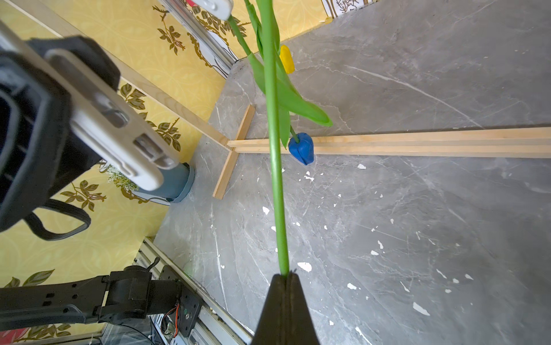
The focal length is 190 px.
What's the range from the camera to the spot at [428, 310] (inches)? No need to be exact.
9 in

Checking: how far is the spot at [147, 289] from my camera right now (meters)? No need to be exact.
0.39 m

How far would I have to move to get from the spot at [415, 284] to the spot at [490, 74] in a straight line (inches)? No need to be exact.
12 in

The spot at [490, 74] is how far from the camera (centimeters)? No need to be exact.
28 cm

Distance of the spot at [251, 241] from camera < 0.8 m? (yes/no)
yes

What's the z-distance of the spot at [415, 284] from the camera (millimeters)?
236 mm

